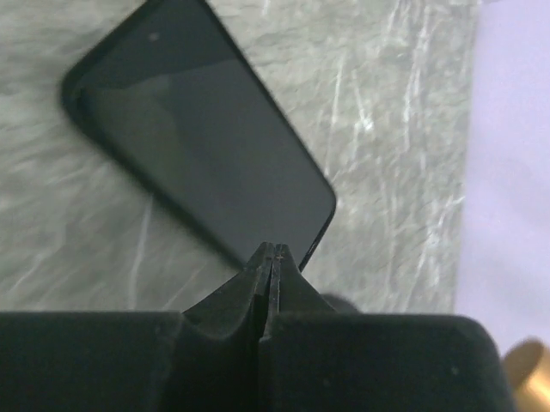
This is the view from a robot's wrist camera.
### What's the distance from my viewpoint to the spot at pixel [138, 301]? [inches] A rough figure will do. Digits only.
7

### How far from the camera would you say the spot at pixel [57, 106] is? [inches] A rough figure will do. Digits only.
5

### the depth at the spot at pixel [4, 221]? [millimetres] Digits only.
129

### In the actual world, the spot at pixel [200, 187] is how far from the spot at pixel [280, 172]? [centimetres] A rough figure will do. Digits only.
5

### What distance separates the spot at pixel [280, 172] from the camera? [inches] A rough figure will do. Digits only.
8

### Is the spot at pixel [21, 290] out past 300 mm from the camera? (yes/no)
no

